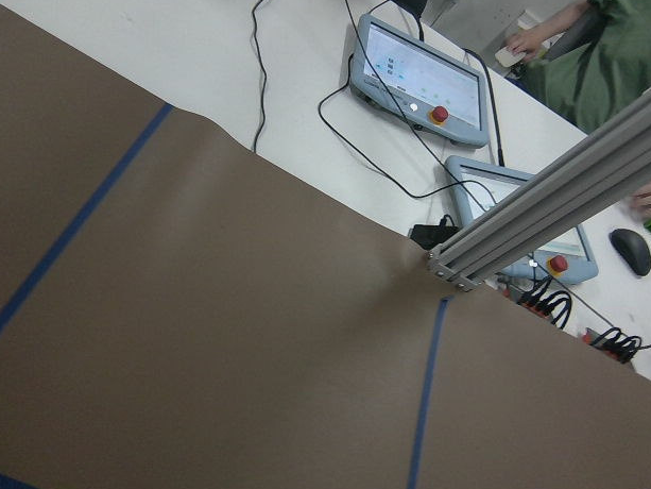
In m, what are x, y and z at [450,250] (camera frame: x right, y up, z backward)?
(0.149, -0.007, -0.587)

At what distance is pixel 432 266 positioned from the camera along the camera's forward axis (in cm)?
61.6

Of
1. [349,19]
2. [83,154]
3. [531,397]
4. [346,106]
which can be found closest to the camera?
[83,154]

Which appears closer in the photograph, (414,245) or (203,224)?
(203,224)

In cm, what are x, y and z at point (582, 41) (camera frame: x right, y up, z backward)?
(79.5, 62.7, -151.3)

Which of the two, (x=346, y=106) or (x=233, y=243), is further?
(x=346, y=106)

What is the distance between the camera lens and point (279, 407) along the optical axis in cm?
46.9

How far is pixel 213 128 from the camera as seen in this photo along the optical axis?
581mm

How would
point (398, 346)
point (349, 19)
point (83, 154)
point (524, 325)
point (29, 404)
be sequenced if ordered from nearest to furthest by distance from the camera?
point (29, 404) < point (83, 154) < point (398, 346) < point (524, 325) < point (349, 19)

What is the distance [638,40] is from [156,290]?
150.0 centimetres

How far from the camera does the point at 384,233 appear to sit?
2.043 feet

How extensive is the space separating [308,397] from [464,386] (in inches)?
7.77

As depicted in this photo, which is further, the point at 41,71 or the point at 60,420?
the point at 41,71

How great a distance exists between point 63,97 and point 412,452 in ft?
1.702

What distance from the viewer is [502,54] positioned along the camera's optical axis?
57.48 inches

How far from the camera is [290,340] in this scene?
0.505 m

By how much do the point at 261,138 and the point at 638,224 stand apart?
2.916 ft

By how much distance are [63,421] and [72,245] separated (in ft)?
0.513

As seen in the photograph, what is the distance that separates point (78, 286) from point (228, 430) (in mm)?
186

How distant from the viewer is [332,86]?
0.878 meters

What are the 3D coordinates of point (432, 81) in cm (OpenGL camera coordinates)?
(21.1, 32.0, -96.7)

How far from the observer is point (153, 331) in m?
0.453

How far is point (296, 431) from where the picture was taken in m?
0.466
